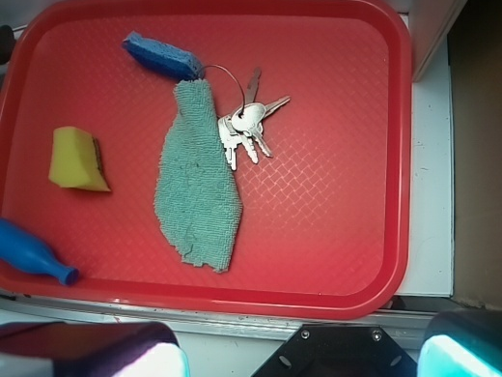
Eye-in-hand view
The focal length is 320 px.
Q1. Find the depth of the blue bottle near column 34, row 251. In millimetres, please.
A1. It's 274 mm away.

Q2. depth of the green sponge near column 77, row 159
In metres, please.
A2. The green sponge near column 77, row 159 sits about 0.272 m away.

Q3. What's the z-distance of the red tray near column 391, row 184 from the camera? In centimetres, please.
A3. Its depth is about 29.3 cm.

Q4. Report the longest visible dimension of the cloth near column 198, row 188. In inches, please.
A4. I make the cloth near column 198, row 188 about 5.7 in.

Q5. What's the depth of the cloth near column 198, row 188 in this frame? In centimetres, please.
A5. That's 29.0 cm.

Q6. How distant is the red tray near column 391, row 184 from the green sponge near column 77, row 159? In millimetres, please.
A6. Close to 283 mm.

